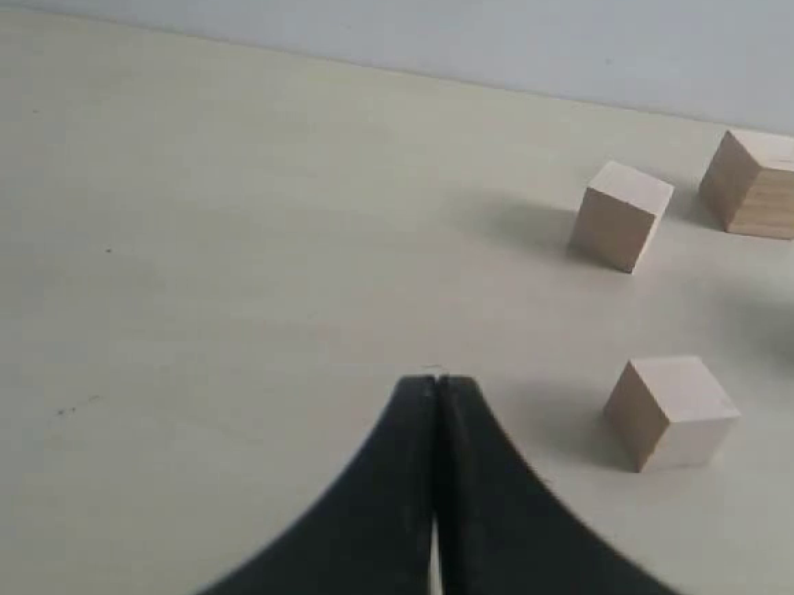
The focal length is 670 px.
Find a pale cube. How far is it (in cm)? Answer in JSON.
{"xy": [624, 213], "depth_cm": 43.7}
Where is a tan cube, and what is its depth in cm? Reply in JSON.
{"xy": [765, 183], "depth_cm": 49.9}
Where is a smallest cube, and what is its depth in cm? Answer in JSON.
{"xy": [671, 409], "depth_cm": 31.0}
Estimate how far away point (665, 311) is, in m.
0.431
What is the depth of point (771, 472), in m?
0.341
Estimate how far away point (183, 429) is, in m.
0.304
